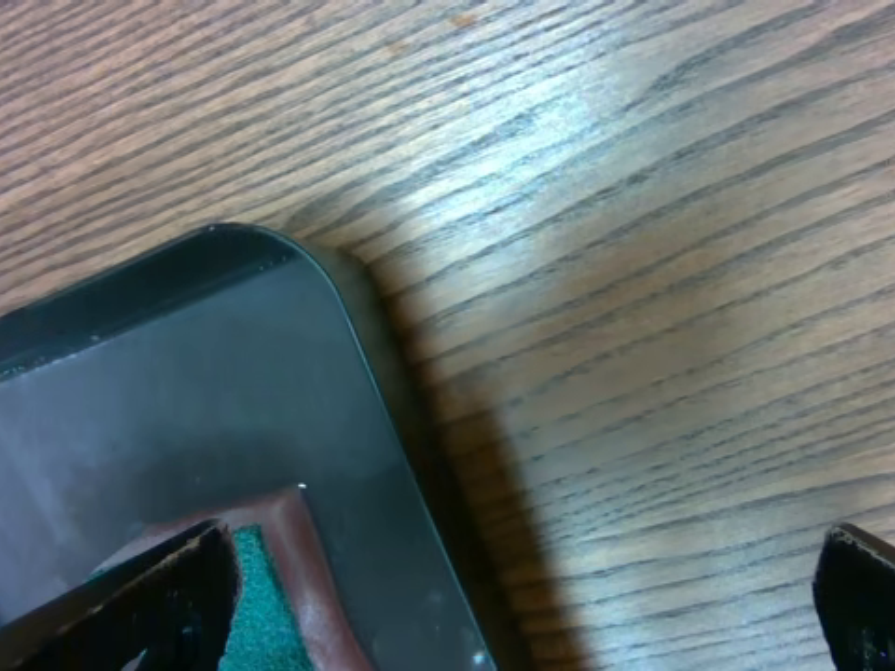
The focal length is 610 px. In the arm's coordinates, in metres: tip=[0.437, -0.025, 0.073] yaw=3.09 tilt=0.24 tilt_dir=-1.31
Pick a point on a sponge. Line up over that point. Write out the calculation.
Sponge: pixel (261, 597)
Where the gripper would land: (546, 402)
Offset right in the image: about -0.074 m
Offset up in the image: about -0.047 m
Image right, in the arm's axes = (cos(yaw), sin(yaw)) = (cos(3.09), sin(3.09)) = (-0.999, 0.052)
Image up, in the arm's axes = (-sin(yaw), cos(yaw)) = (-0.052, -0.999)
Move = offset right * image right + offset up * image up = -0.074 * (-0.999, 0.052) + (-0.047) * (-0.052, -0.999) = (0.076, 0.043) m
New position = tip + move = (0.437, -0.025) + (0.076, 0.043) = (0.513, 0.018) m
Distance to move = sqrt(0.076^2 + 0.043^2) = 0.087 m
Lined up already (within 0.02 m)? 0.087 >= 0.02, so no
